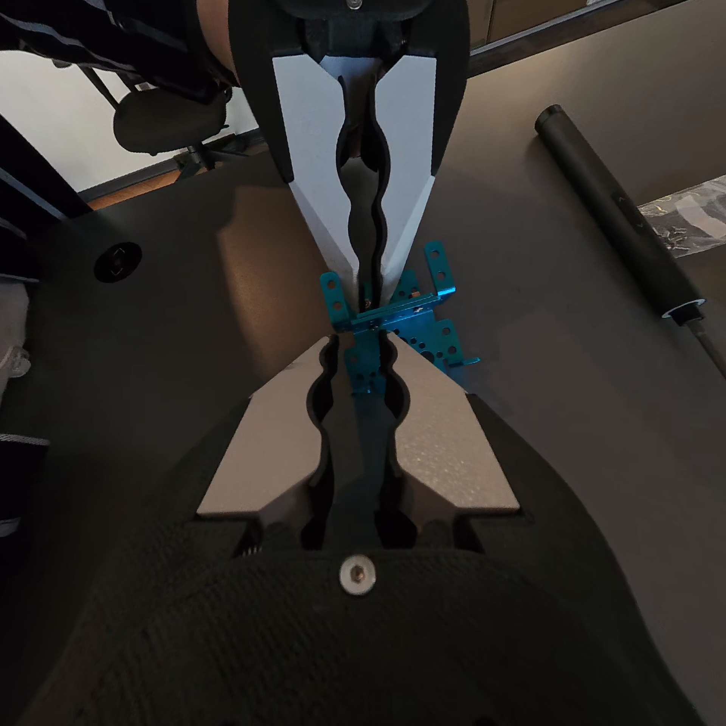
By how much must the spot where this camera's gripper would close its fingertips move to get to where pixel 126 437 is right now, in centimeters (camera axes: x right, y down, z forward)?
(-12.7, 5.4, 1.2)

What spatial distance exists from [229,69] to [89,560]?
27.7cm

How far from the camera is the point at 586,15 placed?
205.6 centimetres

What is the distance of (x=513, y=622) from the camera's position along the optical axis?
4.5cm

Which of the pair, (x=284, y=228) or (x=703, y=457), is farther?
(x=284, y=228)

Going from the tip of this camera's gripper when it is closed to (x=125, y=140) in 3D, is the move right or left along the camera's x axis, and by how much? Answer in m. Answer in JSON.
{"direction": "left", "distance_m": 1.051}

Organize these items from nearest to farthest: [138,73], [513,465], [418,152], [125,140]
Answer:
1. [513,465]
2. [418,152]
3. [138,73]
4. [125,140]

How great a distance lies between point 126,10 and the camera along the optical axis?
0.547ft

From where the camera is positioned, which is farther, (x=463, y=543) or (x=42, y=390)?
(x=42, y=390)

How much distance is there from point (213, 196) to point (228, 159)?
6.259 ft

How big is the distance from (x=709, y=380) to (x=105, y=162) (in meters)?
2.73

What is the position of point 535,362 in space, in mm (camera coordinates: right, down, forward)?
(87, 0, 152)

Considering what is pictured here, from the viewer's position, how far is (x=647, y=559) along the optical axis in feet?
0.39

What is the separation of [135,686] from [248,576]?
0.02 m

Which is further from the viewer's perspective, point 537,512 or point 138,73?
point 138,73

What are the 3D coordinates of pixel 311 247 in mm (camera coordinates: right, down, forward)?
(-34, -75, 198)

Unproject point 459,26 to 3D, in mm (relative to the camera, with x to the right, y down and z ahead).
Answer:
(37, -130, 117)

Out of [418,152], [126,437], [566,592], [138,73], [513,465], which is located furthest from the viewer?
[138,73]

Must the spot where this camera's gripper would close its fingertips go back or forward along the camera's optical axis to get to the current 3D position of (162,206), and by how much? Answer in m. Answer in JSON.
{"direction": "forward", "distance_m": 0.078}

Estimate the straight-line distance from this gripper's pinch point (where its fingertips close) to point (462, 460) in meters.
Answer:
0.09

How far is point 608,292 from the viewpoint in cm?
16.1

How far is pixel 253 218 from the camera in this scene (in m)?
0.21

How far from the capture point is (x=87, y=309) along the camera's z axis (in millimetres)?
203

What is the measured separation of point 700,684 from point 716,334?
141 millimetres

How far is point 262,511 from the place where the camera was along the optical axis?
6.4cm

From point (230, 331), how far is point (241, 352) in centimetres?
1.7

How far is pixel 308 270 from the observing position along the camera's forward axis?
192 millimetres
